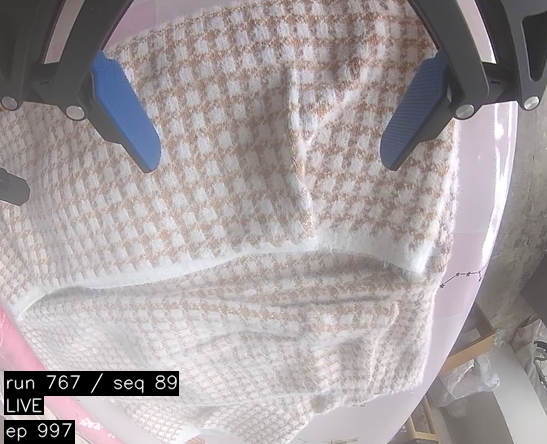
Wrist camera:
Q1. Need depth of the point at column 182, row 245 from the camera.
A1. Somewhere near 15.8 cm.

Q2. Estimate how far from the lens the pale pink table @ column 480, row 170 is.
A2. Estimated at 16.7 cm.

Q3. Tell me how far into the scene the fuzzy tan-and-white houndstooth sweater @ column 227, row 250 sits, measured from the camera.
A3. Approximately 15.9 cm.

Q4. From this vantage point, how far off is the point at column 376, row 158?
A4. Maybe 14.8 cm.

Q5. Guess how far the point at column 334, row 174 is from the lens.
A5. Close to 15.3 cm.

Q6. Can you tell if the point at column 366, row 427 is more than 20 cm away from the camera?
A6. yep

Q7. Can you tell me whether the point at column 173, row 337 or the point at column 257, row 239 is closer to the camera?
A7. The point at column 257, row 239 is closer.

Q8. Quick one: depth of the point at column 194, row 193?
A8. I'd estimate 14.8 cm.

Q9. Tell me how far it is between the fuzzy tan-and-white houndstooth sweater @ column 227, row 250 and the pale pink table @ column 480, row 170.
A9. Roughly 19.9 cm in a straight line.

